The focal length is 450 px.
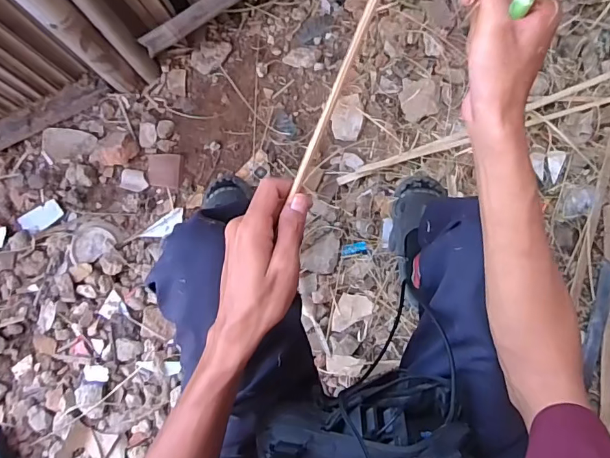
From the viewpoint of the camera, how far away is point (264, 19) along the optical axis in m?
1.231

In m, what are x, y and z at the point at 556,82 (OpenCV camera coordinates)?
(0.605, -0.349, 1.021)

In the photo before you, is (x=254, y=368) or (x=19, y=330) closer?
(x=254, y=368)

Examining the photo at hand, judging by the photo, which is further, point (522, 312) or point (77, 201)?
point (77, 201)

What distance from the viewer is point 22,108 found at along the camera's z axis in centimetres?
125.4

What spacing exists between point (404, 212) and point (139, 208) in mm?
659

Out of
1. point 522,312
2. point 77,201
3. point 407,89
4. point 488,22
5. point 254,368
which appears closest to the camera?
point 488,22

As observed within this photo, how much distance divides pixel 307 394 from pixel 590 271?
2.546 feet

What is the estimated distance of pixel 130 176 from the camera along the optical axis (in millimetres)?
1201

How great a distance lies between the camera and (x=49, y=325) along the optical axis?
1162 mm

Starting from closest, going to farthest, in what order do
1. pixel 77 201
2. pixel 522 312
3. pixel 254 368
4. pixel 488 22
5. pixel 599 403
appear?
pixel 488 22 → pixel 522 312 → pixel 254 368 → pixel 599 403 → pixel 77 201

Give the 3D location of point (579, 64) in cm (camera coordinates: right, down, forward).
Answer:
(66.4, -39.5, 102.1)

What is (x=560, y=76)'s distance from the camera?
1.020 meters

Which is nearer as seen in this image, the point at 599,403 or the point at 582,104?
the point at 599,403

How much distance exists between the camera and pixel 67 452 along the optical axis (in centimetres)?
108.5

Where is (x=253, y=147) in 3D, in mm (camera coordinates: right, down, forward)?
(-123, -205, 1165)

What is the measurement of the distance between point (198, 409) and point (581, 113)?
3.410ft

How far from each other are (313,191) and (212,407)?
742mm

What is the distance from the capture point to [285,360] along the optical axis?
1.798 feet

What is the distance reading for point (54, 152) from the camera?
1254 mm

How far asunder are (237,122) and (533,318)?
3.105ft

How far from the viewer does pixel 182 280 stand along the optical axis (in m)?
0.503

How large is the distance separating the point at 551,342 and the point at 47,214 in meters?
1.220
